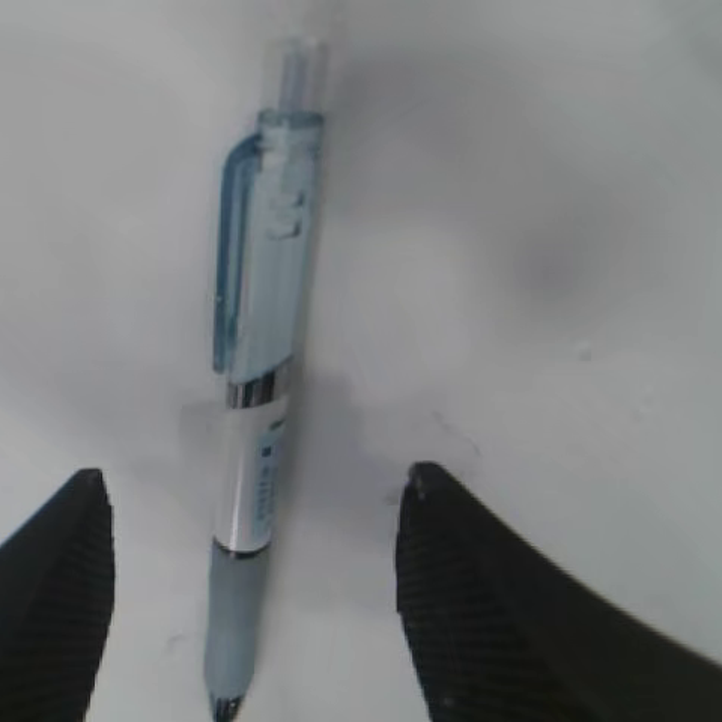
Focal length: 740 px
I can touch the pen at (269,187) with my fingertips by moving 0.00 m to the right, 0.04 m up and 0.02 m forward.
